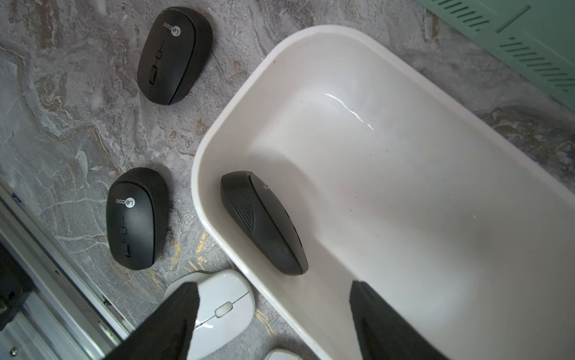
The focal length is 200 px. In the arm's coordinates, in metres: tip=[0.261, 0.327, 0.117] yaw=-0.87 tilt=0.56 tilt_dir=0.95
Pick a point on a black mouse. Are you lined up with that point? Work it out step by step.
Black mouse: pixel (264, 224)
Spot straight below the gripper: (287, 259)
Gap right in the picture ≈ -0.016 m
Gap up in the picture ≈ 0.023 m
Picture right, in the arm's axes = (cos(yaw), sin(yaw)) = (cos(-0.87), sin(-0.87)) = (0.645, -0.764)
Picture up, in the arm's axes = (-sin(yaw), cos(yaw)) = (0.764, 0.645)
Move = gap right × picture right + gap up × picture up = -0.016 × (0.645, -0.764) + 0.023 × (0.764, 0.645) = (0.007, 0.027) m
Goal = tip + move = (0.261, 0.327) + (0.007, 0.027) = (0.268, 0.354) m
Distance to move = √(0.007² + 0.027²) = 0.028 m
Lined up (within 0.02 m)? 0.028 ≥ 0.02, so no
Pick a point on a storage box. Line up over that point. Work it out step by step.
Storage box: pixel (198, 187)
Spot straight below the gripper: (287, 259)
Gap right in the picture ≈ -0.064 m
Gap up in the picture ≈ 0.048 m
Picture right, in the arm's axes = (cos(yaw), sin(yaw)) = (cos(-0.87), sin(-0.87)) = (0.645, -0.764)
Picture up, in the arm's axes = (-sin(yaw), cos(yaw)) = (0.764, 0.645)
Move = gap right × picture right + gap up × picture up = -0.064 × (0.645, -0.764) + 0.048 × (0.764, 0.645) = (-0.005, 0.080) m
Goal = tip + move = (0.261, 0.327) + (-0.005, 0.080) = (0.256, 0.407) m
Distance to move = √((-0.005)² + 0.080²) = 0.080 m
Lined up to begin with (within 0.02 m)? 0.080 ≥ 0.02, so no
